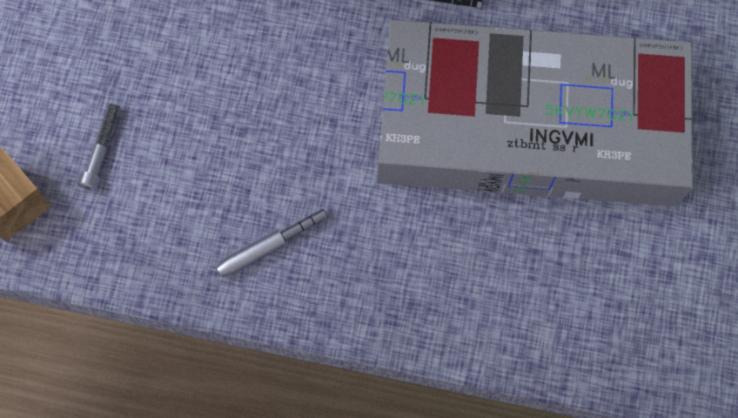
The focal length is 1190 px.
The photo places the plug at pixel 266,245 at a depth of 68.8 centimeters.
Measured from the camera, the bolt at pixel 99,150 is 70.6 centimeters away.
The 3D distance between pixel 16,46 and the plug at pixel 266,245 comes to 20.6 centimeters.
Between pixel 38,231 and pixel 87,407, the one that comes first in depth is pixel 38,231.
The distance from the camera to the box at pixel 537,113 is 68.6 centimeters.
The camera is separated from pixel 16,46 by 73.6 centimeters.
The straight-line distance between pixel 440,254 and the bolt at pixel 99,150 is 21.2 centimeters.
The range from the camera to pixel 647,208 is 70.9 centimeters.
